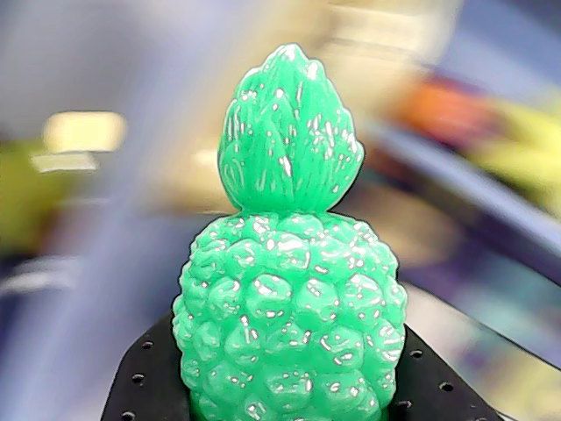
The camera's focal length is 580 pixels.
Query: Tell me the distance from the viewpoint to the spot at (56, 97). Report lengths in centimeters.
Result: 40.4 centimeters
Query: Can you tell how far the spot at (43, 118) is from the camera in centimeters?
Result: 40.8 centimeters
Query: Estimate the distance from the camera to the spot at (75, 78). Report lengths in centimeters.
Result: 40.0 centimeters
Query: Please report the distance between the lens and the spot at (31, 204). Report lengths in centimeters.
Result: 37.6 centimeters
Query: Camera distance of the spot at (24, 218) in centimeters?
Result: 37.3 centimeters
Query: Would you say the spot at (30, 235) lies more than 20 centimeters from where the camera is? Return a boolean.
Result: True
